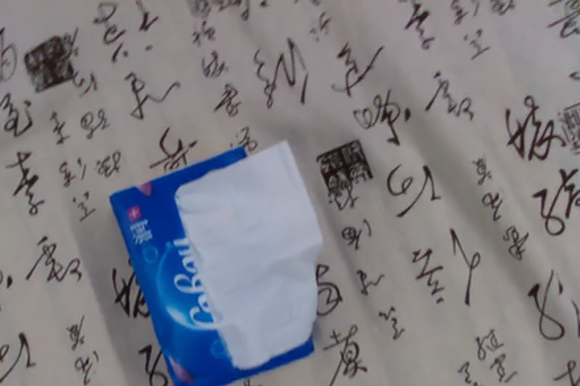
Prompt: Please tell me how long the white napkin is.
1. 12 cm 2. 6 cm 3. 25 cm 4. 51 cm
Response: 1

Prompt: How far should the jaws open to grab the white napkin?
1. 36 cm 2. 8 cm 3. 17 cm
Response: 2

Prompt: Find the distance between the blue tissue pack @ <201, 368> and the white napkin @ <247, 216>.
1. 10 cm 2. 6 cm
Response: 1

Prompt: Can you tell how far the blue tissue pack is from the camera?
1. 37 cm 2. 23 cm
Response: 1

